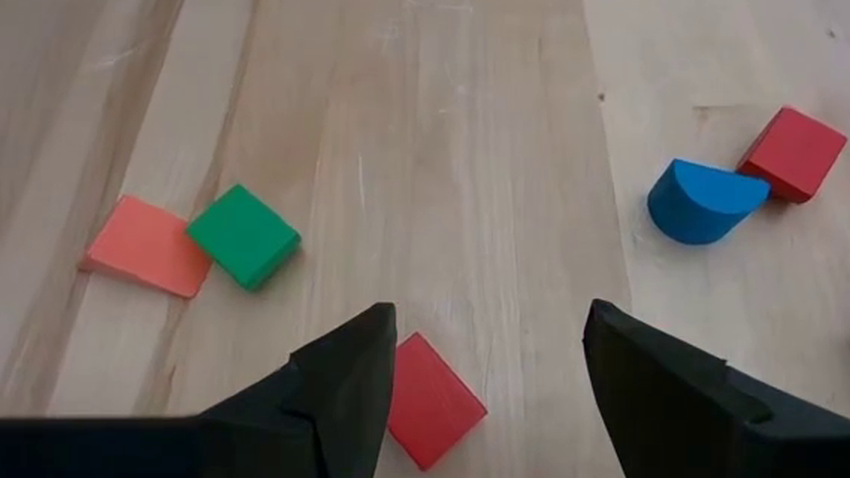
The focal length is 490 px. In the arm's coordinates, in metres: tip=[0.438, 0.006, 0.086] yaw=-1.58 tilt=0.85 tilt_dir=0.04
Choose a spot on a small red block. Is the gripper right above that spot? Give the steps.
Small red block: pixel (432, 401)
Where the gripper would land: (493, 395)
Gap right in the image ≈ -0.021 m
Gap up in the image ≈ -0.005 m
Image right, in the arm's axes = (cos(yaw), sin(yaw)) = (cos(-1.58), sin(-1.58)) = (-0.009, -1.000)
Image up, in the arm's axes = (-sin(yaw), cos(yaw)) = (1.000, -0.009)
Move = gap right × image right + gap up × image up = -0.021 × (-0.009, -1.000) + (-0.005) × (1.000, -0.009) = (-0.005, 0.021) m
New position = tip + move = (0.438, 0.006) + (-0.005, 0.021) = (0.433, 0.027) m
Length of the move = √((-0.005)² + 0.021²) = 0.022 m
Lined up (within 0.02 m)? 0.022 ≥ 0.02, so no
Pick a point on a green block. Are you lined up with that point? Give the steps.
Green block: pixel (245, 235)
Where the gripper would land: (493, 395)
Gap right in the image ≈ -0.098 m
Gap up in the image ≈ 0.058 m
Image right, in the arm's axes = (cos(yaw), sin(yaw)) = (cos(-1.58), sin(-1.58)) = (-0.009, -1.000)
Image up, in the arm's axes = (-sin(yaw), cos(yaw)) = (1.000, -0.009)
Move = gap right × image right + gap up × image up = -0.098 × (-0.009, -1.000) + 0.058 × (1.000, -0.009) = (0.059, 0.097) m
New position = tip + move = (0.438, 0.006) + (0.059, 0.097) = (0.497, 0.103) m
Length of the move = √(0.059² + 0.097²) = 0.114 m
Lined up (within 0.02 m)? 0.114 ≥ 0.02, so no
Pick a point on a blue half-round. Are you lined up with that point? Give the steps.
Blue half-round: pixel (704, 202)
Where the gripper would land: (493, 395)
Gap right in the image ≈ 0.085 m
Gap up in the image ≈ 0.067 m
Image right, in the arm's axes = (cos(yaw), sin(yaw)) = (cos(-1.58), sin(-1.58)) = (-0.009, -1.000)
Image up, in the arm's axes = (-sin(yaw), cos(yaw)) = (1.000, -0.009)
Move = gap right × image right + gap up × image up = 0.085 × (-0.009, -1.000) + 0.067 × (1.000, -0.009) = (0.066, -0.086) m
New position = tip + move = (0.438, 0.006) + (0.066, -0.086) = (0.504, -0.080) m
Length of the move = √(0.066² + (-0.086)²) = 0.108 m
Lined up (within 0.02 m)? 0.108 ≥ 0.02, so no
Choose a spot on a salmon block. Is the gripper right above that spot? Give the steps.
Salmon block: pixel (144, 245)
Where the gripper would land: (493, 395)
Gap right in the image ≈ -0.139 m
Gap up in the image ≈ 0.054 m
Image right, in the arm's axes = (cos(yaw), sin(yaw)) = (cos(-1.58), sin(-1.58)) = (-0.009, -1.000)
Image up, in the arm's axes = (-sin(yaw), cos(yaw)) = (1.000, -0.009)
Move = gap right × image right + gap up × image up = -0.139 × (-0.009, -1.000) + 0.054 × (1.000, -0.009) = (0.055, 0.139) m
New position = tip + move = (0.438, 0.006) + (0.055, 0.139) = (0.493, 0.145) m
Length of the move = √(0.055² + 0.139²) = 0.149 m
Lined up (within 0.02 m)? 0.149 ≥ 0.02, so no
